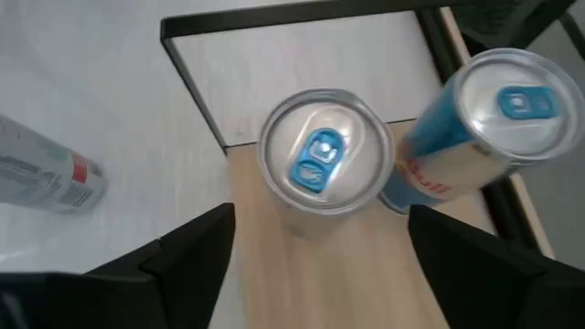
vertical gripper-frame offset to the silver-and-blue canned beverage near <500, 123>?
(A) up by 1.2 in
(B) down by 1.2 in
A

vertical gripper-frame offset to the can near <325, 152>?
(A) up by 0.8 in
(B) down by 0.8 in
A

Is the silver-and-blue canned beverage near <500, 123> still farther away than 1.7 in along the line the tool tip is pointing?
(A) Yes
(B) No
B

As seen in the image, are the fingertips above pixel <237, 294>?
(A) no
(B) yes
B

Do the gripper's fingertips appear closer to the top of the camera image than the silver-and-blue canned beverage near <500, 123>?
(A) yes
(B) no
B

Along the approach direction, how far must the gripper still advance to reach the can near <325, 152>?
0.4 in

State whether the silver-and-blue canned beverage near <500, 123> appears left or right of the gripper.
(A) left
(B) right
B

